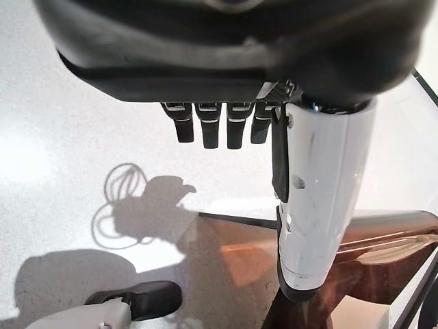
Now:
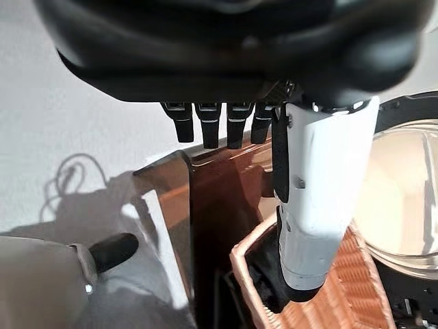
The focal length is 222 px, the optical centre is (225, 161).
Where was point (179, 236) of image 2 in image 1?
[226, 305]
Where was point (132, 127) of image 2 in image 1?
[212, 165]
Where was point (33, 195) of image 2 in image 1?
[105, 209]
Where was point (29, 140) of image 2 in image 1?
[121, 156]
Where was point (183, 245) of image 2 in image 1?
[227, 318]
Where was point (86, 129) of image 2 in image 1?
[171, 157]
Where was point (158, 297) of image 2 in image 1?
out of view
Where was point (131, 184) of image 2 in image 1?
[194, 224]
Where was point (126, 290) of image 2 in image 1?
out of view
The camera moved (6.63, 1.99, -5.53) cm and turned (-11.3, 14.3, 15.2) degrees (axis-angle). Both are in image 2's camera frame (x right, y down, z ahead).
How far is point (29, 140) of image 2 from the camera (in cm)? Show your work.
Match in image 1: (121, 156)
Lens distortion: small
Corrected for the turn = (121, 156) rotated by (11.3, -14.3, -15.2) degrees = (38, 148)
Shift in x = 38 - 29 = 9 px, too small to triangulate
Estimated depth: about 48.0 cm
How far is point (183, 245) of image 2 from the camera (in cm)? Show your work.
Match in image 1: (227, 318)
Lens distortion: small
Corrected for the turn = (227, 318) rotated by (11.3, -14.3, -15.2) degrees = (206, 262)
Shift in x = 206 - 183 = 23 px
Pixels from centre = 206 - 225 = -19 px
Depth = (focal length * move right - pixels from centre * move ahead) / shift = (222 * 6.63 - (-19) * (-5.53)) / 23 = (1471.86 - 105.07) / 23 = 1366.79 / 23 = 59.4 cm
